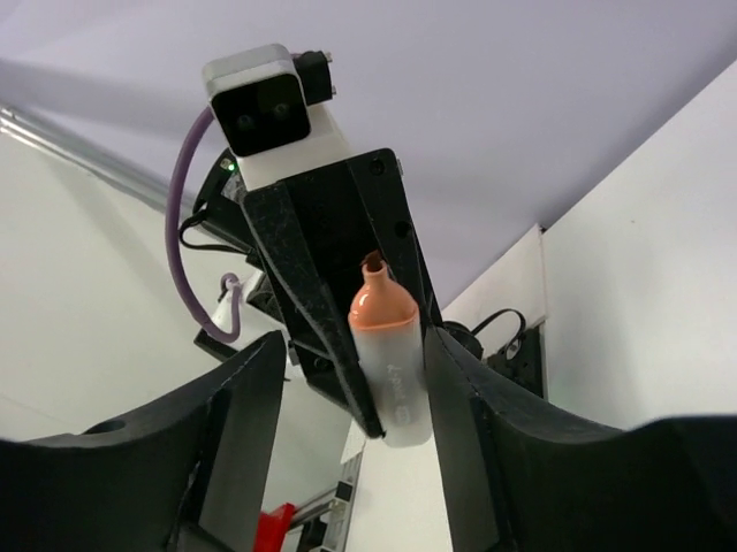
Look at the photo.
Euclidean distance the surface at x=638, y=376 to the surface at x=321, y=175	12.3 in.
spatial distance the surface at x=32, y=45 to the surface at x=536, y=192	29.0 in.
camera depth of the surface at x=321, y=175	8.4 in.
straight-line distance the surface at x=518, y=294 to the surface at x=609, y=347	8.0 in.
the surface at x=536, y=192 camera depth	25.0 in.
